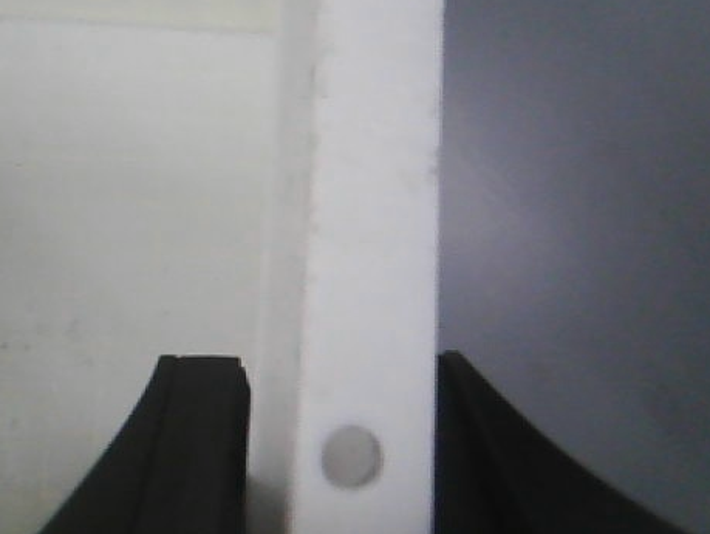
By my estimate, the point at <296, 65> is 10.5 centimeters from the camera.
The distance from the camera to the point at <376, 355> is 8.0 centimeters.
The photo places the point at <327, 356> at a depth of 7.9 centimeters.
Along the camera's viewing axis, the point at <225, 342> is 29.1 centimeters out.
Between the point at <198, 197> and the point at <376, 355>, the distance is 23.5 centimeters.
Along the camera's viewing axis, the point at <20, 415> is 28.6 centimeters out.
The point at <126, 228> is at a depth of 29.9 centimeters.
In this image, the depth of the point at <198, 197> is roughly 30.3 centimeters.
